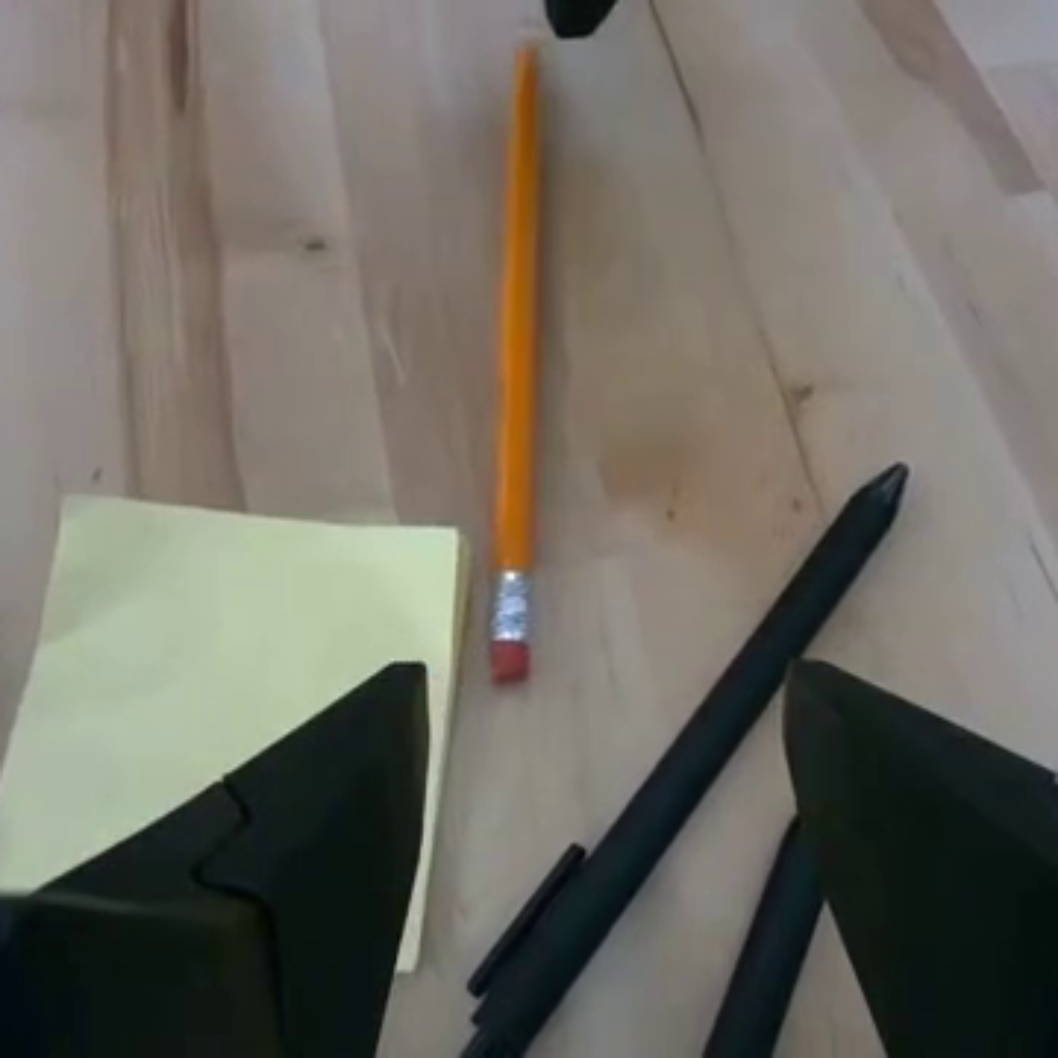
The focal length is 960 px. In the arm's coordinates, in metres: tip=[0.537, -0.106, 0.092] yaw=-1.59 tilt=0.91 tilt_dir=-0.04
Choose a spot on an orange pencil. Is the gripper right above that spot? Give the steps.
Orange pencil: pixel (515, 351)
Where the gripper would land: (573, 850)
Offset right in the image ~ -0.010 m
Offset up in the image ~ 0.108 m
Image right, in the arm's axes = (cos(yaw), sin(yaw)) = (cos(-1.59), sin(-1.59)) = (-0.019, -1.000)
Image up, in the arm's axes = (-sin(yaw), cos(yaw)) = (1.000, -0.019)
Move = offset right * image right + offset up * image up = -0.010 * (-0.019, -1.000) + 0.108 * (1.000, -0.019) = (0.108, 0.008) m
New position = tip + move = (0.537, -0.106) + (0.108, 0.008) = (0.645, -0.098) m
Distance to move = sqrt(0.108**2 + 0.008**2) = 0.108 m
Lined up (within 0.02 m)? 0.108 >= 0.02, so no
